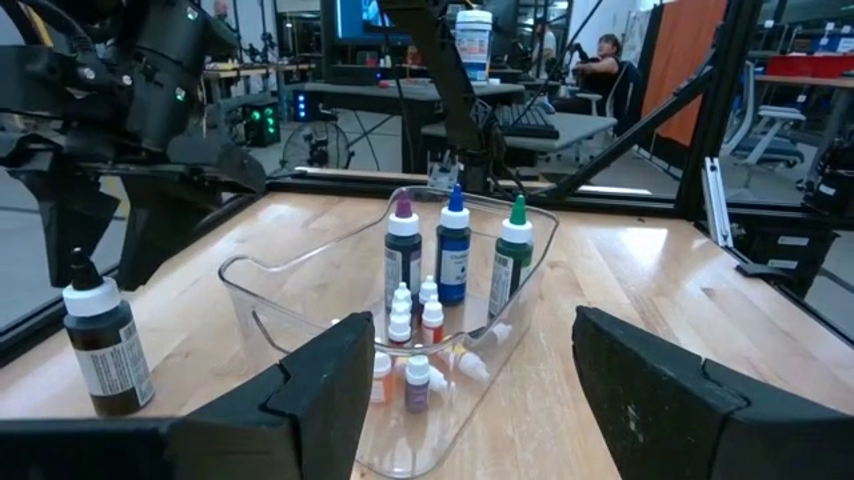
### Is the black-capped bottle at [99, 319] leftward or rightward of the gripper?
Measured against the claw, the black-capped bottle at [99, 319] lies left.

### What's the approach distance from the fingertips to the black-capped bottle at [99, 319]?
For the fingertips to be even with the black-capped bottle at [99, 319], the arm must advance 13.9 centimeters.

